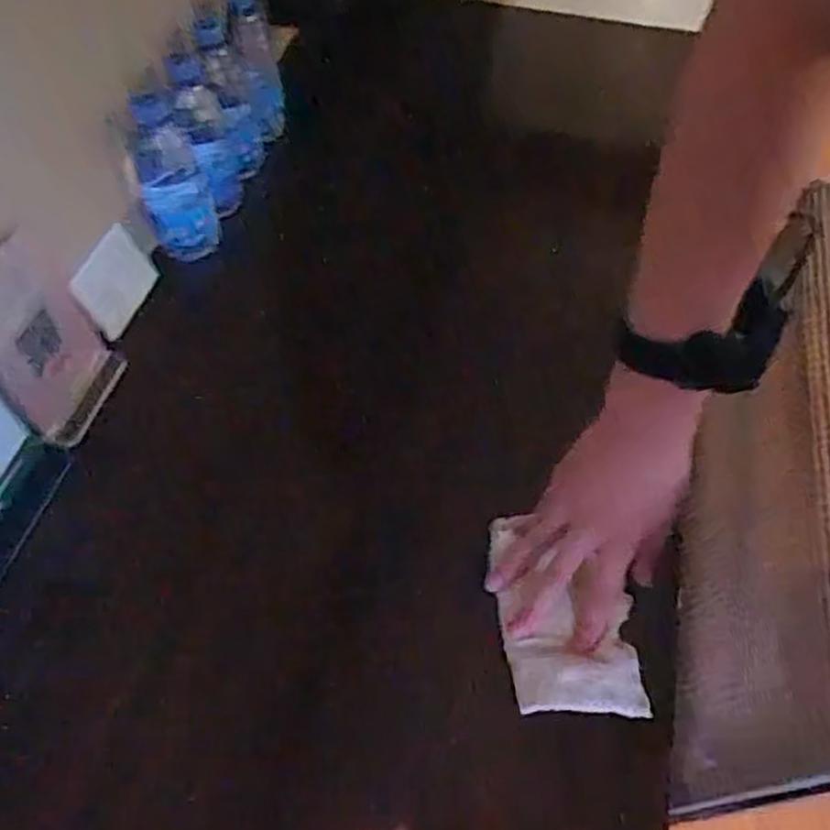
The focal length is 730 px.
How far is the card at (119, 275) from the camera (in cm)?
67.5
